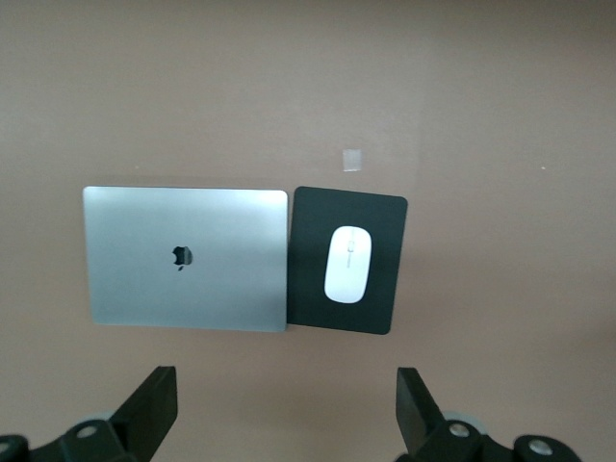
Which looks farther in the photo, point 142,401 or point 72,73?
point 72,73

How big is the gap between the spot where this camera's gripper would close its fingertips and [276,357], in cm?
43.2

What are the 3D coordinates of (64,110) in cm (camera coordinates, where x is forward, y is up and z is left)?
(54.0, 18.3, 36.0)

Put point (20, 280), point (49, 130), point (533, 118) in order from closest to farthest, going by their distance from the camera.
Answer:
point (533, 118), point (49, 130), point (20, 280)

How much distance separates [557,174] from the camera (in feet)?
1.686

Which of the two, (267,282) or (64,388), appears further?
(64,388)

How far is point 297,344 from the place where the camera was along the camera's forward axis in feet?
1.869

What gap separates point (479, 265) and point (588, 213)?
164 mm

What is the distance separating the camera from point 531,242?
0.529 metres

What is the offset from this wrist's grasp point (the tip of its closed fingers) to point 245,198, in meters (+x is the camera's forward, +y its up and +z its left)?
(0.366, 0.114, 0.082)

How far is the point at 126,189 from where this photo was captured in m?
0.540

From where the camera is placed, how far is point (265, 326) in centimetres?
55.9

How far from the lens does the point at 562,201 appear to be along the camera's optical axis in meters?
0.519

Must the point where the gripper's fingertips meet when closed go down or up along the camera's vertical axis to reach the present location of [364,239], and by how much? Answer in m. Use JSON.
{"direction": "up", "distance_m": 0.056}

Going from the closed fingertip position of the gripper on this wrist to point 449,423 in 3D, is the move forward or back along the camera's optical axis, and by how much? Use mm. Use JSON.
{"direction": "back", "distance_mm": 58}

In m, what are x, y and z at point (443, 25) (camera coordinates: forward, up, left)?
(0.495, 0.281, -0.177)

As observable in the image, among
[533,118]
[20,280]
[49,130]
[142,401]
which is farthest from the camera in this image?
[20,280]

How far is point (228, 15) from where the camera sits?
1.671ft

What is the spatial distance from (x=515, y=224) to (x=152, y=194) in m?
0.522

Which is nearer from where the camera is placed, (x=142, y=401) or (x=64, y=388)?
(x=142, y=401)

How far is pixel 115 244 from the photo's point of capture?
0.554 m

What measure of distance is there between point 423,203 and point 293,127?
21.3 centimetres

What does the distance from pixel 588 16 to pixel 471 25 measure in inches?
5.84

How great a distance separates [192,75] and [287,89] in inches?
5.32

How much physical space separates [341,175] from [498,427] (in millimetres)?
456

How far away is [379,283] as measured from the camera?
547 mm

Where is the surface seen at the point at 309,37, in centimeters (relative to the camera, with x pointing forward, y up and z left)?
(50.7, 27.1, 0.2)
